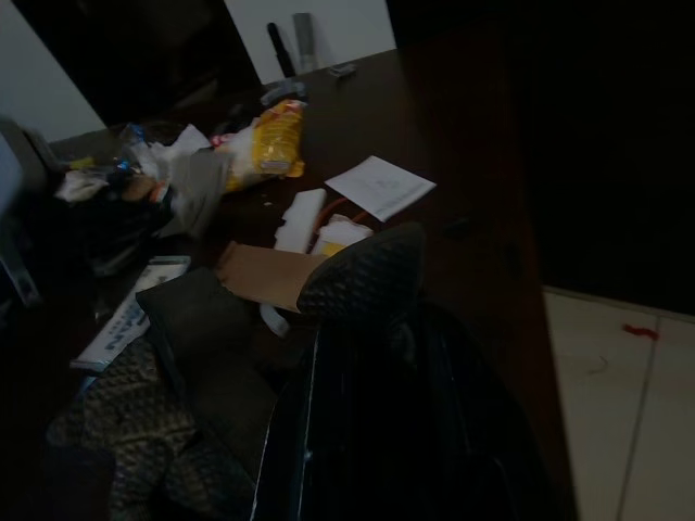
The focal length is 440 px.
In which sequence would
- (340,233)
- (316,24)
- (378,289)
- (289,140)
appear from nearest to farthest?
(378,289) < (340,233) < (289,140) < (316,24)

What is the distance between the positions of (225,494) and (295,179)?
1.135 ft

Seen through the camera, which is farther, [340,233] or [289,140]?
[289,140]

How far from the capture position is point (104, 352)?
0.317 metres

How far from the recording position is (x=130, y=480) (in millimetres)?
104

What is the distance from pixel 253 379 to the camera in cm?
11.4

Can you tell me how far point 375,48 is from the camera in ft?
2.370

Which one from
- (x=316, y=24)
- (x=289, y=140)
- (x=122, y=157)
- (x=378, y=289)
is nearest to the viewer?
(x=378, y=289)

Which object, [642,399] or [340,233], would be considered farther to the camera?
[642,399]

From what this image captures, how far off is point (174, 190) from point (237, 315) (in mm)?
260

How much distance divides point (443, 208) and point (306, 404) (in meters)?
0.259

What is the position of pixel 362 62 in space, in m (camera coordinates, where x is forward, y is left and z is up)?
(0.617, -0.019, 0.266)

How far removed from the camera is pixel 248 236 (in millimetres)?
378

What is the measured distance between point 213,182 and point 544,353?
27.3 centimetres

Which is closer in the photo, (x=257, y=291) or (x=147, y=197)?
(x=257, y=291)

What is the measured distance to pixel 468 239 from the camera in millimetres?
285

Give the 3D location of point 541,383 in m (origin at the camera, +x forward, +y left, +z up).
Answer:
(0.200, -0.088, -0.061)

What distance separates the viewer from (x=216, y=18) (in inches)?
32.67

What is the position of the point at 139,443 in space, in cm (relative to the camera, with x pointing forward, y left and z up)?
(10.7, 5.1, -4.7)

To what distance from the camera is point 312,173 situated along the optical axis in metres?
0.422

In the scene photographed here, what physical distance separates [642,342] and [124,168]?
1013 mm

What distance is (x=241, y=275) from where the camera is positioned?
0.304m
